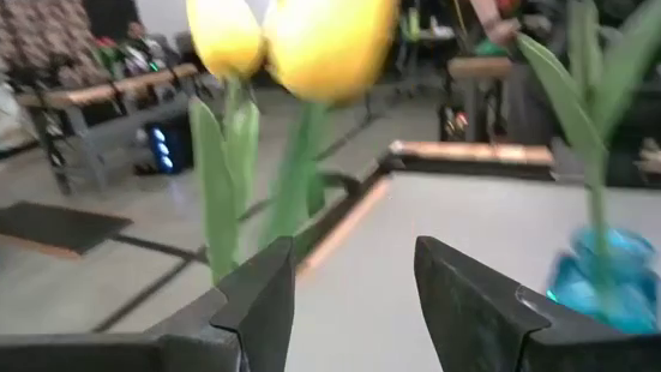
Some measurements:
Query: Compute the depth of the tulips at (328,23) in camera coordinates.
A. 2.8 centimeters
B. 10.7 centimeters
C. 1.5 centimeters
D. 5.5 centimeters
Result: B.
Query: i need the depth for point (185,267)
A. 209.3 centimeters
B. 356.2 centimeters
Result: A.
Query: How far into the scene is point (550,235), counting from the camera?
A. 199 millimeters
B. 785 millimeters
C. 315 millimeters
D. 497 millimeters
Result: D.
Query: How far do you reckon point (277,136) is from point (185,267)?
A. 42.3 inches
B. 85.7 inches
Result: B.
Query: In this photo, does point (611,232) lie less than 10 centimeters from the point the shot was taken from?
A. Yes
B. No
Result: B.
